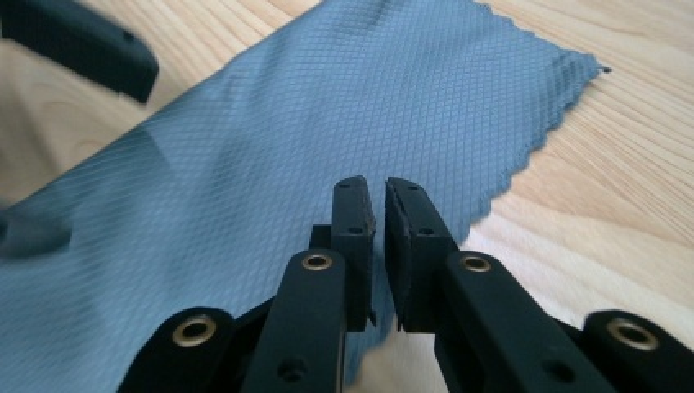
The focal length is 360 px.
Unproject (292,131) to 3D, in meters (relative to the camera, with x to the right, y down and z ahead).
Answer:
(-0.021, -0.026, 0.139)

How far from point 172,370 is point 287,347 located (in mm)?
16

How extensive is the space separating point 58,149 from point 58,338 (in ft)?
0.243

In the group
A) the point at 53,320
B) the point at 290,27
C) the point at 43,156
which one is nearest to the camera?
the point at 53,320

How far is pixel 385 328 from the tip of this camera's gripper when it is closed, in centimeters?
3.2

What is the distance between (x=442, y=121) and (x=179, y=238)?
0.358 feet

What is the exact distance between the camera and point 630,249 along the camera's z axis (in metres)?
0.119

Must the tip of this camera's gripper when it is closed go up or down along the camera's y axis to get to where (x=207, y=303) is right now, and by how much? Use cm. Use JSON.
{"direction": "down", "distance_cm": 2.5}

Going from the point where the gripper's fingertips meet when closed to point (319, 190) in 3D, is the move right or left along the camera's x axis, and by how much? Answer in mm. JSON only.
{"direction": "left", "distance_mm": 18}

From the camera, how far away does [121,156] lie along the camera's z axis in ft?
0.437

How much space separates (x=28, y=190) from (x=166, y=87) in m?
0.065

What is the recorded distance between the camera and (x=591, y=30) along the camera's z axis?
0.174m

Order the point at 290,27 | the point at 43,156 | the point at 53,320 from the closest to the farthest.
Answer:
the point at 53,320 < the point at 43,156 < the point at 290,27

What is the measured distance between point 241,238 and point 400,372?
65 millimetres

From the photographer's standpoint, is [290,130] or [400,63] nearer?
[290,130]

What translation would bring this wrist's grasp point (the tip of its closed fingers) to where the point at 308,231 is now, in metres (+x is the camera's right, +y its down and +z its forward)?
(-0.021, 0.003, 0.007)

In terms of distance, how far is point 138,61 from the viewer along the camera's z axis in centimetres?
10.7

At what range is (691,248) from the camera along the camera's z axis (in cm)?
11.9

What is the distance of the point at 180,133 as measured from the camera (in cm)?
14.0

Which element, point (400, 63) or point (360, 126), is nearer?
point (360, 126)

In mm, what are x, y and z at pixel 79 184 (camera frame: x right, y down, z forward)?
(-96, -5, 127)

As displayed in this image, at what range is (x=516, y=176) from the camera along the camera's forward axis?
0.436 feet

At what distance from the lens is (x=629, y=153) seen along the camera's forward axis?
13.8cm

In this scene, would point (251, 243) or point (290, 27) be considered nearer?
point (251, 243)

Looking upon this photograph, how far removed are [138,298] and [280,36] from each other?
0.409 feet

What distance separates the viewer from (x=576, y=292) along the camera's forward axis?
0.368ft

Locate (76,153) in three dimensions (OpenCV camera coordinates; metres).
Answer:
(-0.105, -0.017, 0.138)
